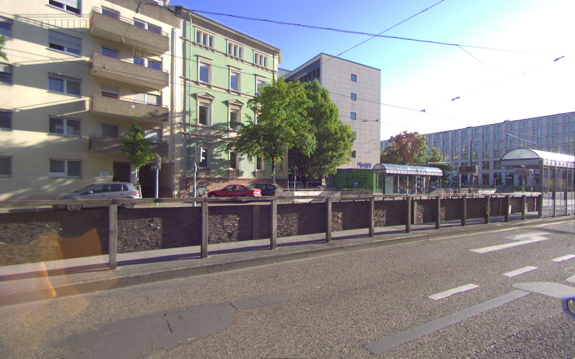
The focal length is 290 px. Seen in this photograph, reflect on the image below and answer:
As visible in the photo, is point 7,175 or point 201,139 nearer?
point 7,175

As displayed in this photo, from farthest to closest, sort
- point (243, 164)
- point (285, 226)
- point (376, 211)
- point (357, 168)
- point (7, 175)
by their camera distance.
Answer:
point (357, 168)
point (243, 164)
point (7, 175)
point (376, 211)
point (285, 226)

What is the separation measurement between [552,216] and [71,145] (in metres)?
27.8

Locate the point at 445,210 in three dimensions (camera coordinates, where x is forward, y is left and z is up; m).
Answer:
(9.49, -5.02, -0.90)

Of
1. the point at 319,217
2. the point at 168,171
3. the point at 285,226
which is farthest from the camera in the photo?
the point at 168,171

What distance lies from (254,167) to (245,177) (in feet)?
5.63

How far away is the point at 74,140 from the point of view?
20.7 m

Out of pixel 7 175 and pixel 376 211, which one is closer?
pixel 376 211

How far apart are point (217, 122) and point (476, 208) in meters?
23.8

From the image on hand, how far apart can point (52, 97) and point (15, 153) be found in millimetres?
4133

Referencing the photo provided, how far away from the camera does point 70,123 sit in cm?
2280

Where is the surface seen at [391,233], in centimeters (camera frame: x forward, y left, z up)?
(764, -263, -129)

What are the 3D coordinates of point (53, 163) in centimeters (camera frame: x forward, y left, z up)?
(2028, 1624, 122)

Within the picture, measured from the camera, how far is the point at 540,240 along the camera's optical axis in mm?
7505

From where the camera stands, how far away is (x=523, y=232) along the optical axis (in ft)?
28.7

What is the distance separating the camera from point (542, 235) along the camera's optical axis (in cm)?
828

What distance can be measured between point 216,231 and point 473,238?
6.58 metres

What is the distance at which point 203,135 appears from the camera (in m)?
27.7

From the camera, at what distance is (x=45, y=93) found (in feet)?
64.3

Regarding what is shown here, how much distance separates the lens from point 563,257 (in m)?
6.05

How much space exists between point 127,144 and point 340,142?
24549 millimetres

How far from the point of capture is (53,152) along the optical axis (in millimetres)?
19894

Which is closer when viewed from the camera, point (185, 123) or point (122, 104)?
point (122, 104)
